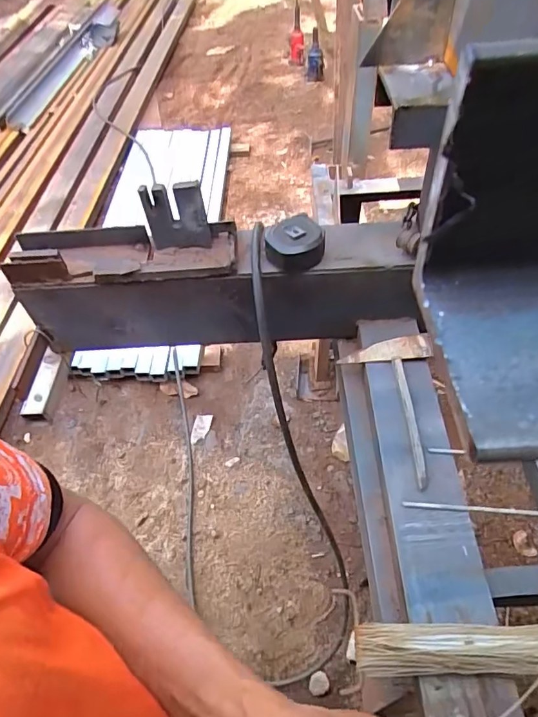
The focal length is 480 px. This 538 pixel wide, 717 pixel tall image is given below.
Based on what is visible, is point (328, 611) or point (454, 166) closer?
point (454, 166)

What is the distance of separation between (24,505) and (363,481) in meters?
0.499

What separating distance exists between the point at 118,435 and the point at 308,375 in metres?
0.725

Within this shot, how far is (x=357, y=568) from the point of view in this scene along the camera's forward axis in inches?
52.95

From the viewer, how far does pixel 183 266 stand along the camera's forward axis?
0.716 meters

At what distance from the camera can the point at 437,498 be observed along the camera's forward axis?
23.88 inches

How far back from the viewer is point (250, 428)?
1.667m

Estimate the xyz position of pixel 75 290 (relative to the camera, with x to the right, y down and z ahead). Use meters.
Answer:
(-0.299, -0.105, 0.744)

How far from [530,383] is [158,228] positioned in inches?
27.15

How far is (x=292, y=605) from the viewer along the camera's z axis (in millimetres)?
1293

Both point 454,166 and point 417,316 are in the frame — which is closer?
point 454,166

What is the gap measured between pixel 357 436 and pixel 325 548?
0.779m

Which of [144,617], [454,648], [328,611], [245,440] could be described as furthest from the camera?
[245,440]

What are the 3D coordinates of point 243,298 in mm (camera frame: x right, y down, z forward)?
(-41, -97, 767)

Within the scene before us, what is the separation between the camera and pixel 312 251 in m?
0.700

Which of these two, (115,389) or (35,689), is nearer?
(35,689)

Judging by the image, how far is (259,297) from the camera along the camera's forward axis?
2.509 feet

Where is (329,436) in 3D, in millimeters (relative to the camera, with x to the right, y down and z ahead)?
(207, 265, 1617)

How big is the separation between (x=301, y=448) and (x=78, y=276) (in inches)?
41.61

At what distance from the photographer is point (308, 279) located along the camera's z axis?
73.3 centimetres

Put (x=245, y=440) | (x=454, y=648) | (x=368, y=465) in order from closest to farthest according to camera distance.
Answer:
(x=454, y=648)
(x=368, y=465)
(x=245, y=440)

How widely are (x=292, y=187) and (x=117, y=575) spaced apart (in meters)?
2.501

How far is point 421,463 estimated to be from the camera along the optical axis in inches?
24.96
